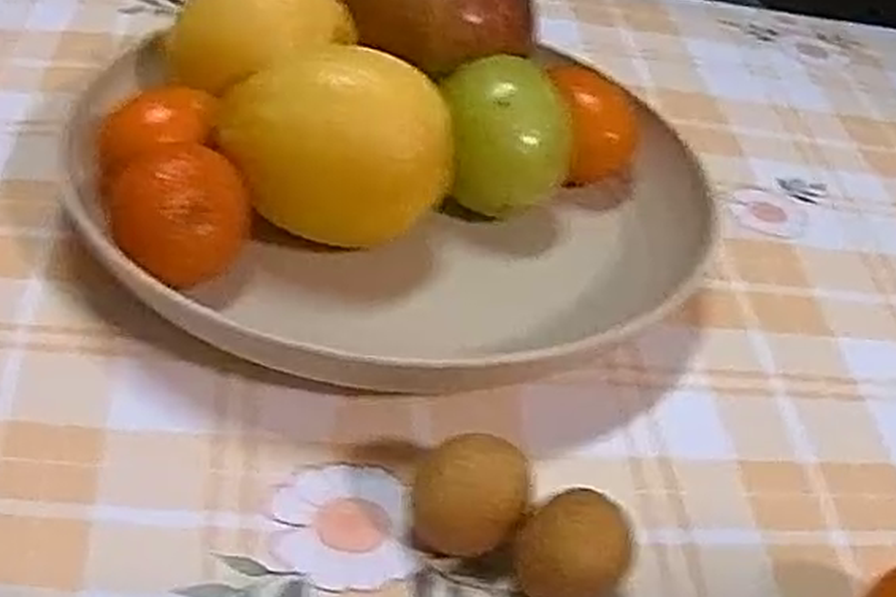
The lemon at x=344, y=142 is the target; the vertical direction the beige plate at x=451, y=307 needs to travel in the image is up.
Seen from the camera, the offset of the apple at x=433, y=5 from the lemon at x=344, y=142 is 18 millimetres right, 56 millimetres up and 56 millimetres forward.
